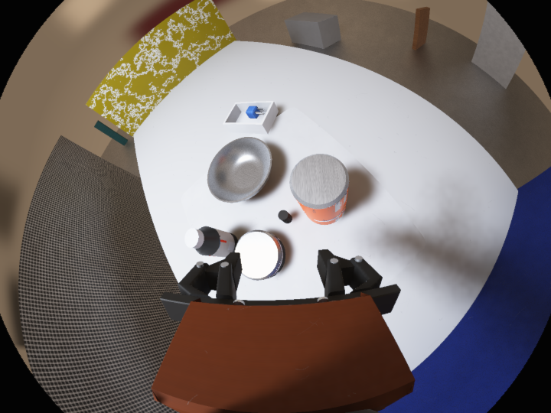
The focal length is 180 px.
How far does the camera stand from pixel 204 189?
412mm

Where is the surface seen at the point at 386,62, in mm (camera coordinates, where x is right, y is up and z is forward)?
(1069, 1385, 1147)

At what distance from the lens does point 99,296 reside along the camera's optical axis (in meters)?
0.289

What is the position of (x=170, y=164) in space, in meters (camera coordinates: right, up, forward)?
(-0.326, 0.129, 0.496)

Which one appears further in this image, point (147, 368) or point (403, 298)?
point (147, 368)

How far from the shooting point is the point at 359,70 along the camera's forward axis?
378 millimetres

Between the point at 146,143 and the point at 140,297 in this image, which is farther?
the point at 146,143

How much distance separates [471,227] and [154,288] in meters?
0.883

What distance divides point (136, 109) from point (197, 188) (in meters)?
0.710

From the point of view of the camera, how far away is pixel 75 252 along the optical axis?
0.292 metres

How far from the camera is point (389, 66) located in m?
1.127

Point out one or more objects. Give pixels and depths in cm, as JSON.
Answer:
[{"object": "bottle", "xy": [210, 242], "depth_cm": 27.1}, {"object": "cap", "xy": [285, 216], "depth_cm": 29.7}, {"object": "can", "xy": [321, 187], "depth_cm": 20.9}, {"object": "plug", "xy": [254, 112], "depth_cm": 39.9}, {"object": "tray", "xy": [249, 128], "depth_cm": 39.3}, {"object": "bowl", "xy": [239, 170], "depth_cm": 38.8}]

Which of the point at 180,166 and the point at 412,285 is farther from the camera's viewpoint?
the point at 180,166

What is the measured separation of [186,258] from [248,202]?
0.650ft

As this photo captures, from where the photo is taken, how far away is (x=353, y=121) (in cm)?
34.1

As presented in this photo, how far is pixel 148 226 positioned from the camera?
2.362 feet

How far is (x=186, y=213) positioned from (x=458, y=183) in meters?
0.606

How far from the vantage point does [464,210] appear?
0.709 ft
